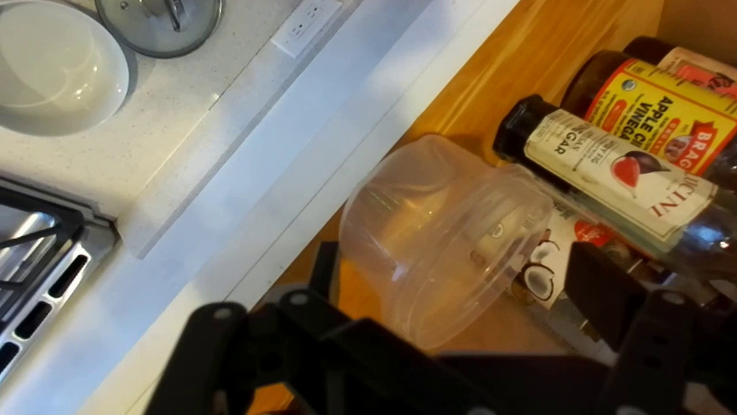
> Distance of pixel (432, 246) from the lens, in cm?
About 21.2 cm.
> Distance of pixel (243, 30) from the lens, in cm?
About 70.2 cm.
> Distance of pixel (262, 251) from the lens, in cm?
About 24.5 cm.
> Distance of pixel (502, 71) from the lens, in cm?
About 26.8 cm.
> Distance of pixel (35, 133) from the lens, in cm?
About 54.7 cm.
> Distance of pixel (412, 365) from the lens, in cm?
About 8.3 cm.
